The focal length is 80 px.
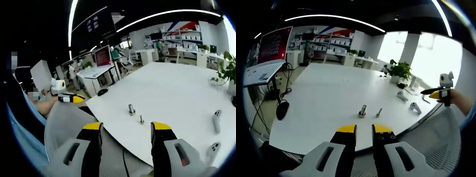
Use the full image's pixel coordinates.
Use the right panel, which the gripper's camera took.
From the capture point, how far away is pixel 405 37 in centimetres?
243.0

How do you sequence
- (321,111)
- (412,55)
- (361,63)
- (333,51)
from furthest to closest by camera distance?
(361,63)
(333,51)
(412,55)
(321,111)

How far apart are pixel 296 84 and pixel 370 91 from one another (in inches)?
23.69

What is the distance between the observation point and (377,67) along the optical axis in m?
3.476

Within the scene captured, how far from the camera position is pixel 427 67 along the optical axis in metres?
1.720

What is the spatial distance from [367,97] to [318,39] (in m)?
5.415

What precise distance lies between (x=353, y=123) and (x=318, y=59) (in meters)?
5.141

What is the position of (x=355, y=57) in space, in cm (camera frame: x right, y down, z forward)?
(-30.8, -128.1, 288.9)

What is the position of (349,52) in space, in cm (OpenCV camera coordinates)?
(-62.7, -172.2, 324.7)

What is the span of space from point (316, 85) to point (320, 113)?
27.2cm

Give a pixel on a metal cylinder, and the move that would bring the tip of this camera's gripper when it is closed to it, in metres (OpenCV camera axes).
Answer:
(362, 110), offset (0.004, 0.046, 0.233)

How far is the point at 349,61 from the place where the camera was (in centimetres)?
289.7

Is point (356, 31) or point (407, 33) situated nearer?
point (407, 33)

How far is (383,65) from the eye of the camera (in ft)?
12.168

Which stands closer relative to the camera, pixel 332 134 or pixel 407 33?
pixel 332 134

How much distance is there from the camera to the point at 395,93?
0.773 meters

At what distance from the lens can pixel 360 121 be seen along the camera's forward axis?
351 millimetres

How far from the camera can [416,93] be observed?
1025 mm
